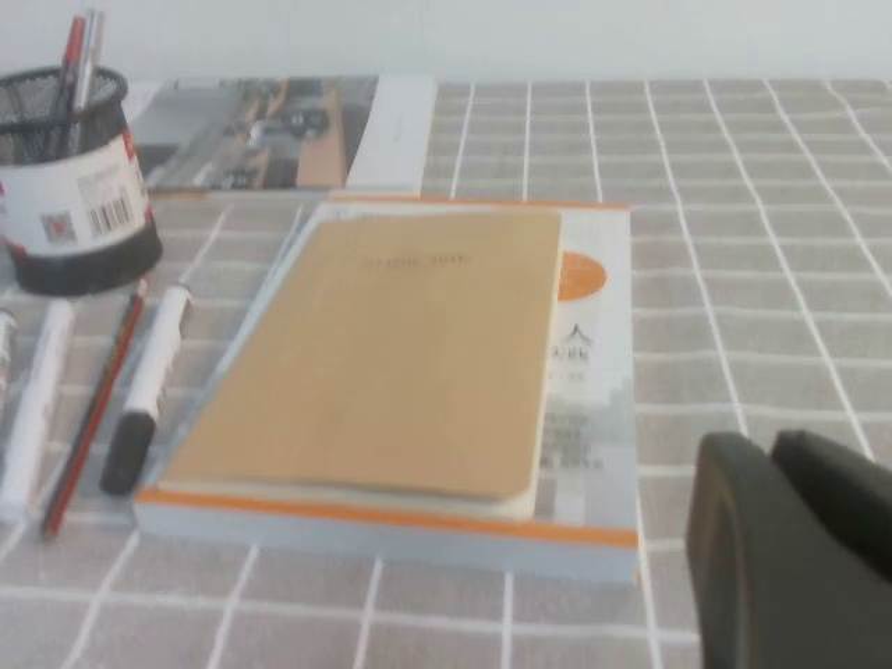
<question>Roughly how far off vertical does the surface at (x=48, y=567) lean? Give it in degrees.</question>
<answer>90</answer>
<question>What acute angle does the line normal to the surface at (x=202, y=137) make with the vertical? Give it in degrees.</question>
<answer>0</answer>
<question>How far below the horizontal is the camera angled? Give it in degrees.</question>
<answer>35</answer>
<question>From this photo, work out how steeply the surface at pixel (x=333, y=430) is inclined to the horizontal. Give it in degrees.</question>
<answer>4</answer>
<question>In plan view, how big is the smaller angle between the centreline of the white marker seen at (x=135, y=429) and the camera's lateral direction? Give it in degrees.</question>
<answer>86</answer>
